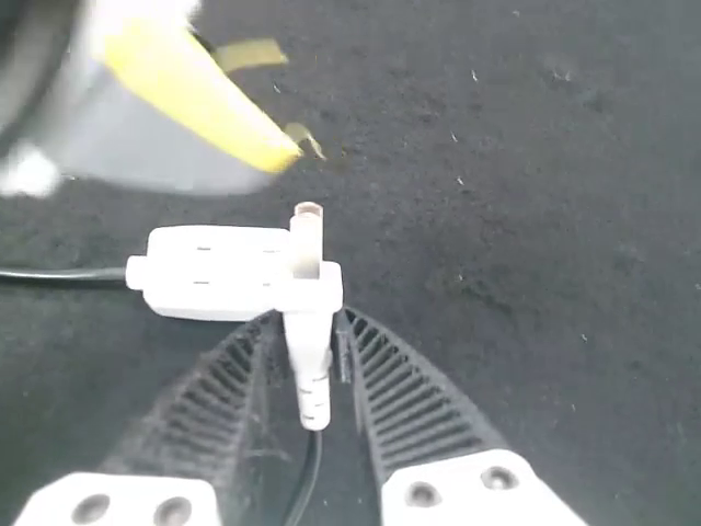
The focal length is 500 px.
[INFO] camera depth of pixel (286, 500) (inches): 6
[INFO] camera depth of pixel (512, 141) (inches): 9
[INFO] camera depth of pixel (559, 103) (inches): 10
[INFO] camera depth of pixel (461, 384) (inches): 7
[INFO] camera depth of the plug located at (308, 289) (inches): 4
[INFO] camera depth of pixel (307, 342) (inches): 4
